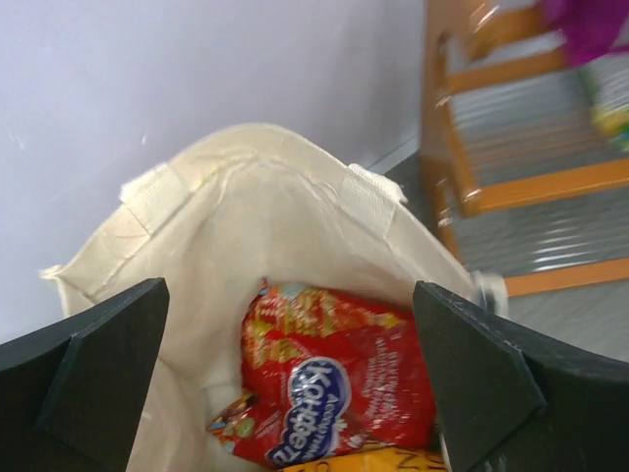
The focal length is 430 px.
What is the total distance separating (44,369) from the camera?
75 millimetres

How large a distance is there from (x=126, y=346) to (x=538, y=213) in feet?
1.62

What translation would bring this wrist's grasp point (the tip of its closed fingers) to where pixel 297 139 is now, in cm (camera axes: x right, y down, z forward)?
(-0.2, -7.9, 11.8)

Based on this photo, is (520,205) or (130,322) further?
(520,205)

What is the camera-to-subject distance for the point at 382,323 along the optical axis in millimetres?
387

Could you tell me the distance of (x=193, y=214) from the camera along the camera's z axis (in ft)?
0.97

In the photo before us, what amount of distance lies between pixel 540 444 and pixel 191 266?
280 millimetres

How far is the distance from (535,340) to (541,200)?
0.953ft

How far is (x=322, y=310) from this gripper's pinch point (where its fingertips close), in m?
0.25

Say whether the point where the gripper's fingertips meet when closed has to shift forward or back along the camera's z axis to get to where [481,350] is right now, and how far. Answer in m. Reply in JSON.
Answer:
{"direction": "back", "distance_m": 0.051}

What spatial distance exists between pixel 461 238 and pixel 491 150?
0.10 meters

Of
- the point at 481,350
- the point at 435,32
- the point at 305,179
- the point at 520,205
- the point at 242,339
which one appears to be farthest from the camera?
the point at 242,339

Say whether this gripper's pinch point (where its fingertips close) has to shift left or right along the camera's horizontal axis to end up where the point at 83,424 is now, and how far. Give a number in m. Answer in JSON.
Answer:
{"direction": "left", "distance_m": 0.040}

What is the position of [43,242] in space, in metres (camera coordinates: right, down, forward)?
(-0.241, 0.006, 0.365)

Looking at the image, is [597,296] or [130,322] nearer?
[130,322]

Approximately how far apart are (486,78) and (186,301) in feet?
1.10

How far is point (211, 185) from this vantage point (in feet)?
0.99

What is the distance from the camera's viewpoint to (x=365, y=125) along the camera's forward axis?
0.51 meters

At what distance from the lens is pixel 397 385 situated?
1.221 ft

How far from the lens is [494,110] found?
431 mm

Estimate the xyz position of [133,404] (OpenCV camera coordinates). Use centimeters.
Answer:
(-5.1, 4.7, 11.7)

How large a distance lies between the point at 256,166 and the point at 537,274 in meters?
0.32

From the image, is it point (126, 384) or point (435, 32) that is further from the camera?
point (435, 32)

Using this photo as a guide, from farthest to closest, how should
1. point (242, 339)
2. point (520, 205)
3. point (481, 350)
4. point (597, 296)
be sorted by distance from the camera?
1. point (597, 296)
2. point (242, 339)
3. point (520, 205)
4. point (481, 350)

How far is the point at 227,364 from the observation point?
0.45m

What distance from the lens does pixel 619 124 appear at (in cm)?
34.1

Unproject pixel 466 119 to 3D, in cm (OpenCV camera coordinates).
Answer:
(15.8, -12.1, 44.9)
